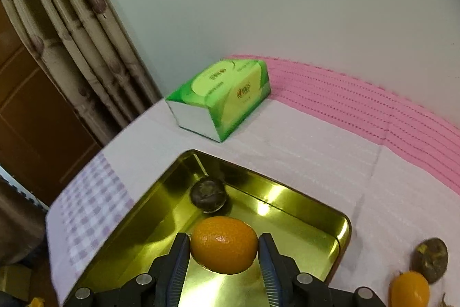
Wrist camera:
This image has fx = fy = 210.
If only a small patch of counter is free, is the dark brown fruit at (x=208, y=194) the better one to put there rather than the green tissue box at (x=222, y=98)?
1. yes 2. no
1.

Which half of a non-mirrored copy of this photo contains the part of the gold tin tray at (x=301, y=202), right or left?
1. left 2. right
2.

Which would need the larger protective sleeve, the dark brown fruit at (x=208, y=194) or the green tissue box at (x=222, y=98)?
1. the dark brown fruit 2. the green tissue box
2.

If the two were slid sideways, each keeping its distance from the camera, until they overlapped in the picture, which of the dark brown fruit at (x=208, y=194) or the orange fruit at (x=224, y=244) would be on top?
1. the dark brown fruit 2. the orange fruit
2.

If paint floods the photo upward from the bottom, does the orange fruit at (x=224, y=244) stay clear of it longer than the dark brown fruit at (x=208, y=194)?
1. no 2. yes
1.

